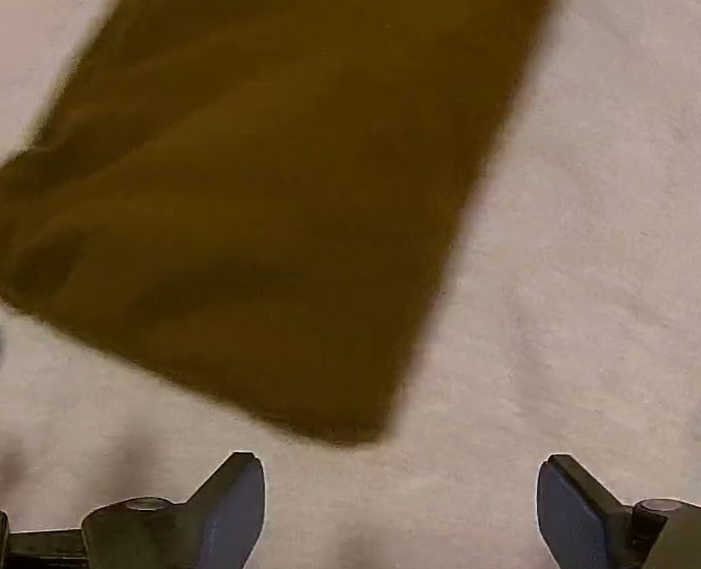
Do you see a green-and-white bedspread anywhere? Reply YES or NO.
NO
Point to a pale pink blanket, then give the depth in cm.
(658, 156), 27.4cm
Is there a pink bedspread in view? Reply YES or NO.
YES
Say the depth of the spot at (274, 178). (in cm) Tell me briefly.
Maybe 30.0cm.
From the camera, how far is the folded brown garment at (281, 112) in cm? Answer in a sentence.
I'd estimate 31.0cm.
